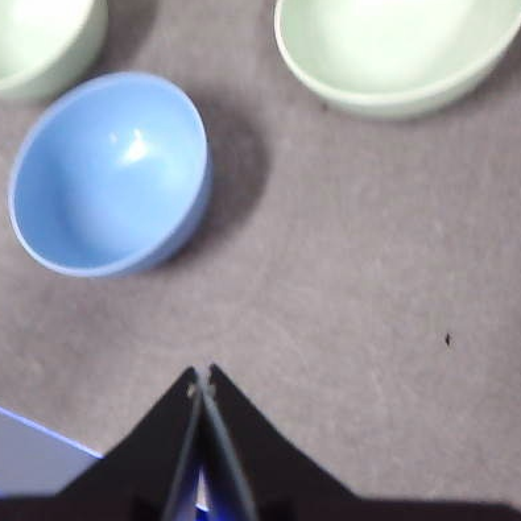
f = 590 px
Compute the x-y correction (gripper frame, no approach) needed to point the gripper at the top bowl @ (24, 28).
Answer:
left: 14.6 cm; up: 7.8 cm
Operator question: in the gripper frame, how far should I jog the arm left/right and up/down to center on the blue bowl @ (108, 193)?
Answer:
left: 6.7 cm; down: 3.2 cm
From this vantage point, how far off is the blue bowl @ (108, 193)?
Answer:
42.5 cm
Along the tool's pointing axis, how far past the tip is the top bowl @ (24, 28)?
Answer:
41.7 cm
